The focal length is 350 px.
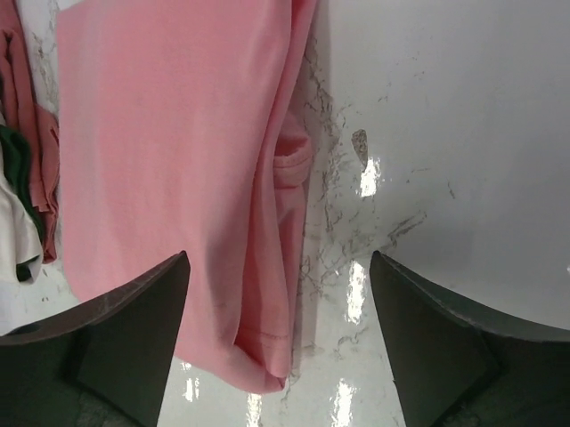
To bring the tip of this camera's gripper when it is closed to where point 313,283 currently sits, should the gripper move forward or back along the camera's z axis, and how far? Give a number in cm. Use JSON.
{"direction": "forward", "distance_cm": 2.7}

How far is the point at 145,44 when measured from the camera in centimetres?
17.5

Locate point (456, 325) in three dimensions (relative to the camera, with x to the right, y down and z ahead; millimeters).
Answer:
(39, 25, 78)

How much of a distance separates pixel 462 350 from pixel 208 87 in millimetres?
138

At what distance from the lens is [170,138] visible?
172 millimetres

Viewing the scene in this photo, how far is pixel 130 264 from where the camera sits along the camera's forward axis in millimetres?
197

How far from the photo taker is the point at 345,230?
0.161 metres

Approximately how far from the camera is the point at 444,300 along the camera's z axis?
9.4 centimetres

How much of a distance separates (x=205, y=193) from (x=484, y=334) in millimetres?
121

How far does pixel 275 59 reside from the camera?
0.448 feet

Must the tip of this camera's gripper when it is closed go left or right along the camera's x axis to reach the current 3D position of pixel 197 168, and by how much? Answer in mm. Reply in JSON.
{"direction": "left", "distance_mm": 38}

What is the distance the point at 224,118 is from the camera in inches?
5.87

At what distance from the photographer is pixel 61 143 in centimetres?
23.7

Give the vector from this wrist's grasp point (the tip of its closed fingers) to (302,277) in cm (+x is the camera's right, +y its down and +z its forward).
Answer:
(1.2, 1.2, 3.0)

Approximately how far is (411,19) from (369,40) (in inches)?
0.68

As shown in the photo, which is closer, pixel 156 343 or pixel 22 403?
pixel 22 403

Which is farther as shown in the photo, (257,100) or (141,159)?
(141,159)

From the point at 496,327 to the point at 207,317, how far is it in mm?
118

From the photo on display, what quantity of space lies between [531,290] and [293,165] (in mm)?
99

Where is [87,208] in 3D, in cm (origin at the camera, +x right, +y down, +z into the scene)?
(-12.4, -0.4, 22.0)

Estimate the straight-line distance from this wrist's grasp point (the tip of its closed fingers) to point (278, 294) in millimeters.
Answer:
23

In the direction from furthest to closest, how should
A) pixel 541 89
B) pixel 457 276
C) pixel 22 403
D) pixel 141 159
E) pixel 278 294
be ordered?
1. pixel 141 159
2. pixel 278 294
3. pixel 457 276
4. pixel 541 89
5. pixel 22 403

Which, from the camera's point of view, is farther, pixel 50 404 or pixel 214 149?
pixel 214 149

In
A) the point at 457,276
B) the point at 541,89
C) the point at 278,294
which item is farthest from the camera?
the point at 278,294

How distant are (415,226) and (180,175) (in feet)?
0.362

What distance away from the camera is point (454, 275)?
0.137 meters

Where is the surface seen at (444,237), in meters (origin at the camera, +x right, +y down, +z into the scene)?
(0.064, 0.009, 0.136)
